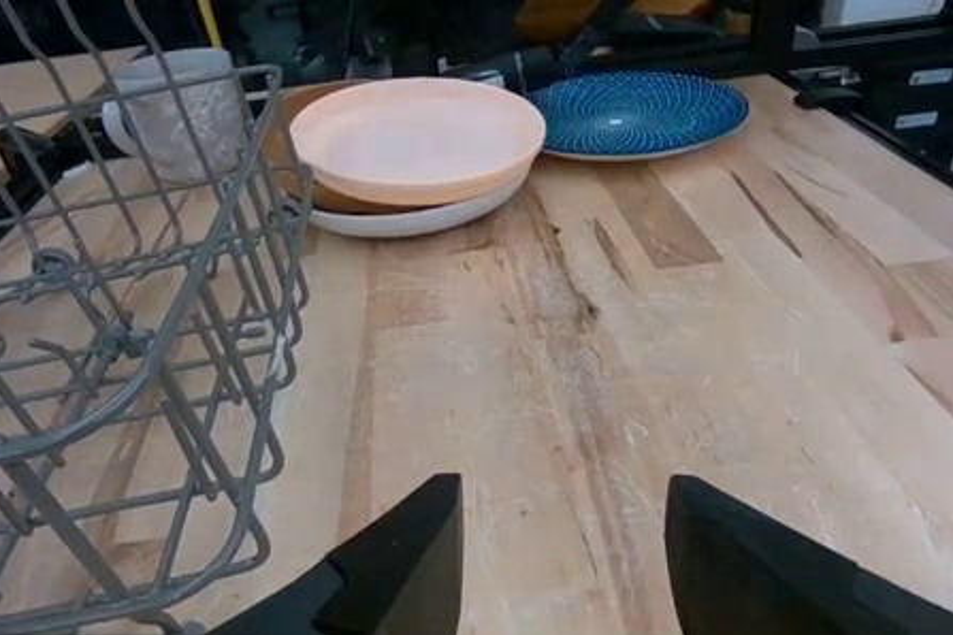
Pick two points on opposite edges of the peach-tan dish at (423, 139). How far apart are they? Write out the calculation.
True span ≈ 18.4 cm
Opposite edges: (295, 141), (542, 141)
Apparent span = 542 - 295 = 247 px
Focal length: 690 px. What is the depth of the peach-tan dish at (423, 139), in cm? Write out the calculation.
Depth = focal length * true span / apparent span = 690 * 18.4 / 247 = 51.4 cm
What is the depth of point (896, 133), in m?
0.700
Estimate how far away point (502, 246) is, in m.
0.457
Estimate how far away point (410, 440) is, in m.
0.328
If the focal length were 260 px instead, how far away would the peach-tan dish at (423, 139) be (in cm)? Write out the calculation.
Depth = focal length * true span / apparent span = 260 * 18.4 / 247 = 19.4 cm
